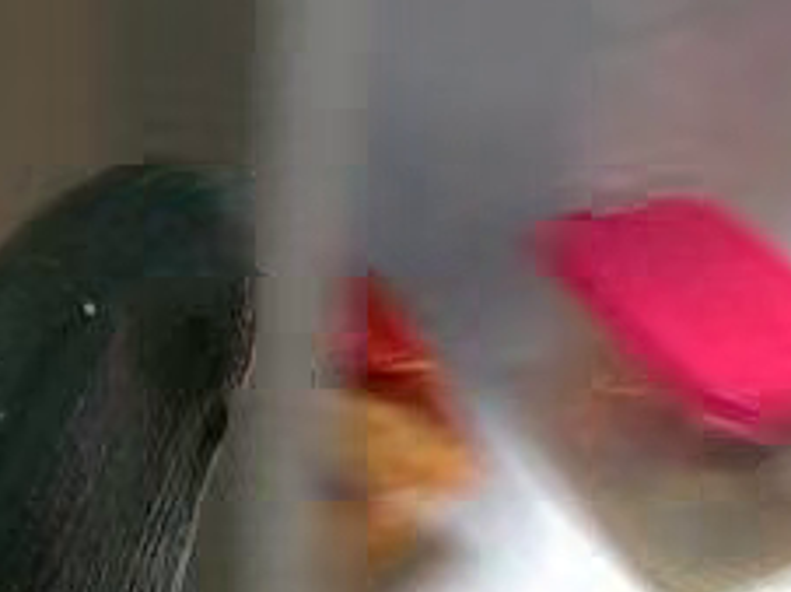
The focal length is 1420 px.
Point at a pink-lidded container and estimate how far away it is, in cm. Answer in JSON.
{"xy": [719, 373], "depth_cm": 34.5}
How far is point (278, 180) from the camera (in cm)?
16.9
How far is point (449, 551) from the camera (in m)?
0.37
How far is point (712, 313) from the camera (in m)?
0.37
